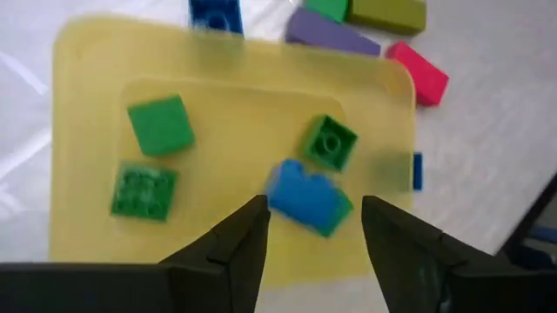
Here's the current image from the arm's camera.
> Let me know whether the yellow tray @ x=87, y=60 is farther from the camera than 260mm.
Nope
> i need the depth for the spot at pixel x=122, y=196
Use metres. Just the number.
0.160
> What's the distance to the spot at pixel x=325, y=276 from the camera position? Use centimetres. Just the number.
23.2
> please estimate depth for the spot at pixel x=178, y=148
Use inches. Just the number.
6.5
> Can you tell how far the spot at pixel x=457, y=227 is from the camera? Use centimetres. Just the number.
28.0
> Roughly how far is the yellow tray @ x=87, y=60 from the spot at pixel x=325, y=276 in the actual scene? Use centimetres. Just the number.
23.1
